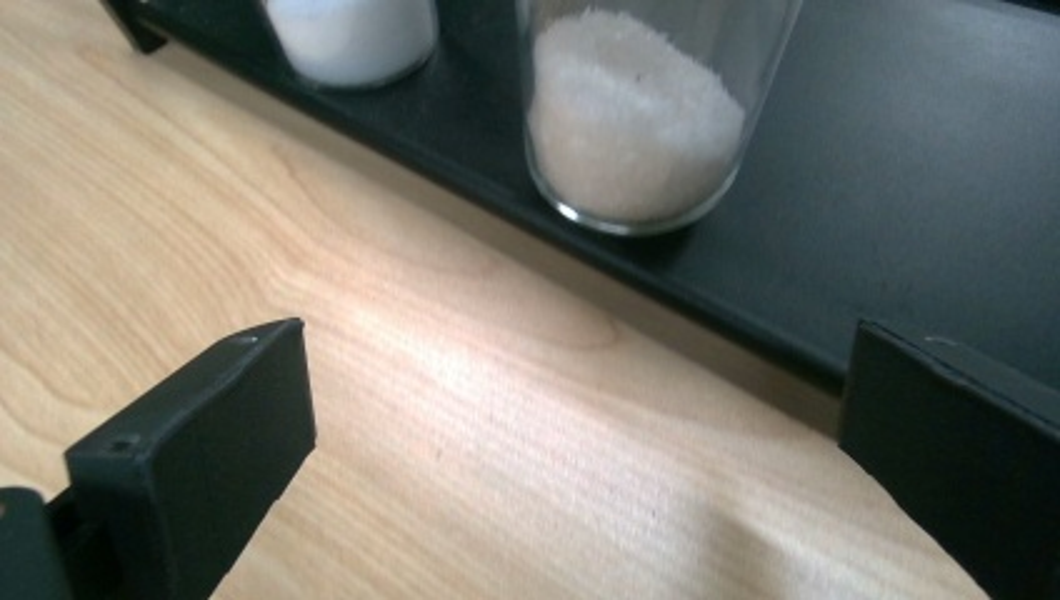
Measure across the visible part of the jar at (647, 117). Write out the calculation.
True span ≈ 5.5 cm
Edges: (526, 117), (756, 117)
Apparent span = 756 - 526 = 230 px
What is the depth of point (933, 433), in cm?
7.3
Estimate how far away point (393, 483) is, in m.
0.13
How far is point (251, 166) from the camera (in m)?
0.19
